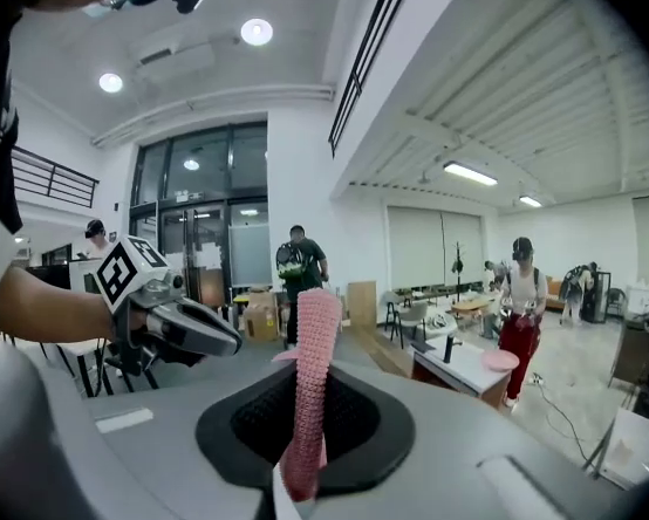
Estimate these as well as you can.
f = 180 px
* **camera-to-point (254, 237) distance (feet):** 11
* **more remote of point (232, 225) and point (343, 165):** point (232, 225)
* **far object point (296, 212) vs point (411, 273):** point (411, 273)
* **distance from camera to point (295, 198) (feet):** 11
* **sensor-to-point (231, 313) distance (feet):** 8
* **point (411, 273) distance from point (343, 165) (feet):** 9
